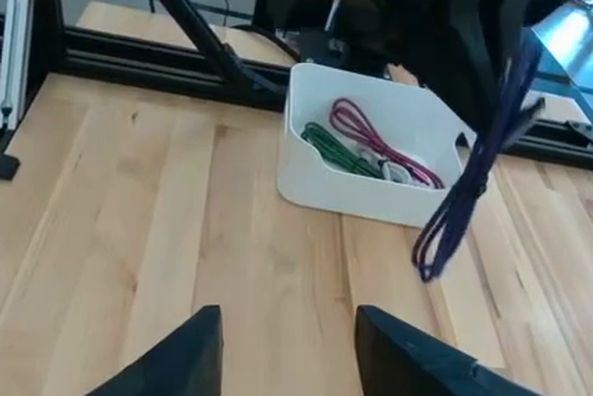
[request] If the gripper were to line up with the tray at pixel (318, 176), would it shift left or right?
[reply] right
